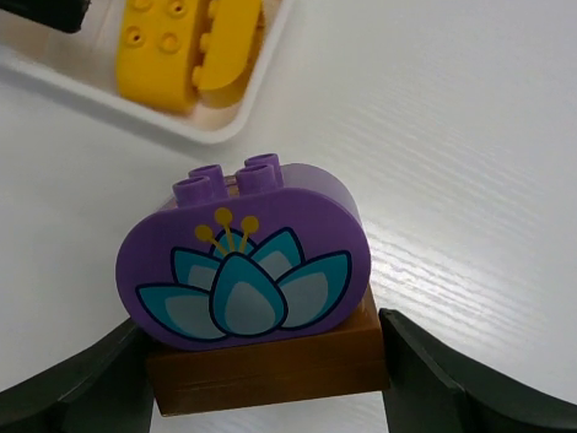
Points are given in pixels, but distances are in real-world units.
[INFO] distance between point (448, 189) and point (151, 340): 178 millimetres.
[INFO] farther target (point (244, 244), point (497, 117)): Point (497, 117).
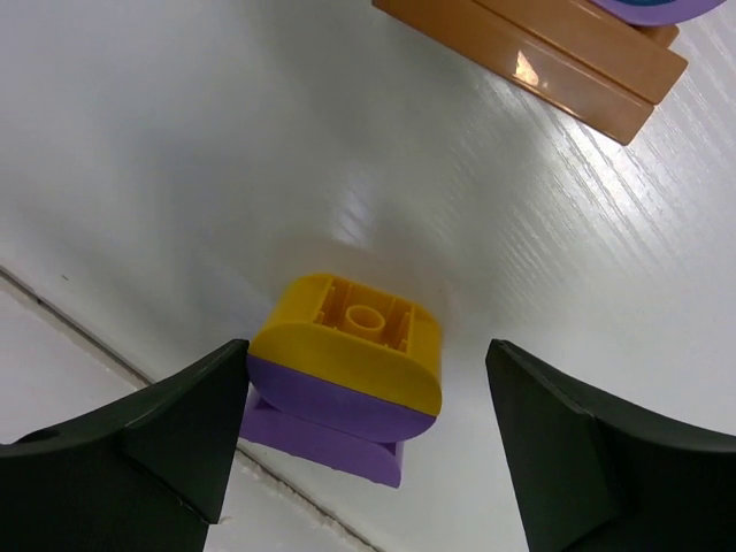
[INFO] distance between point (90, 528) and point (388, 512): 173 millimetres.
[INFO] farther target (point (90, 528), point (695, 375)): Point (695, 375).
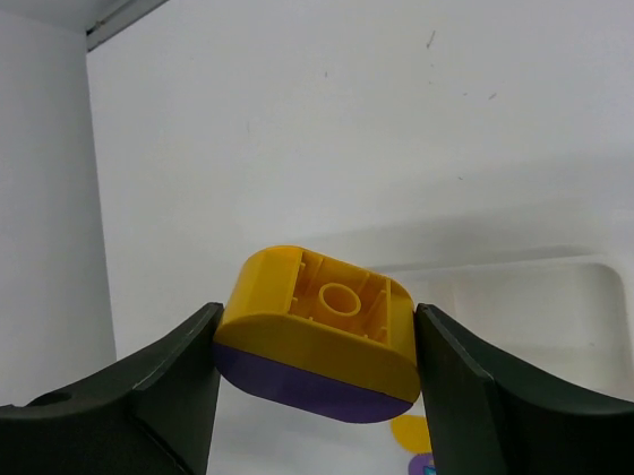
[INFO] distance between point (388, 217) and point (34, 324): 608 millimetres.
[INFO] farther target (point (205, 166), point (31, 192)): Point (31, 192).
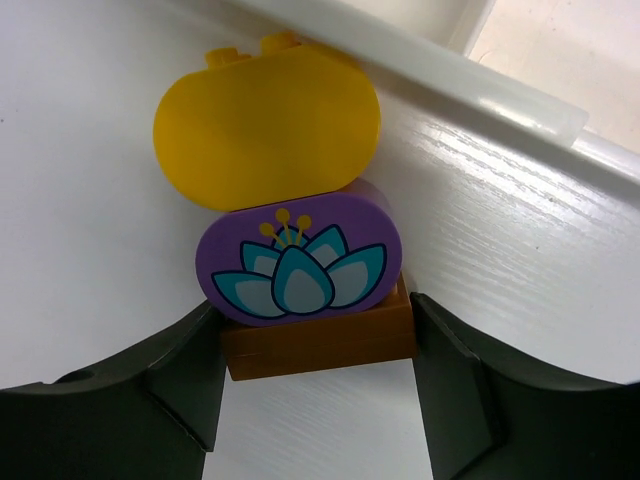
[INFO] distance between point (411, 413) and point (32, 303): 172 millimetres.
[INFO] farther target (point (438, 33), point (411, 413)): Point (411, 413).
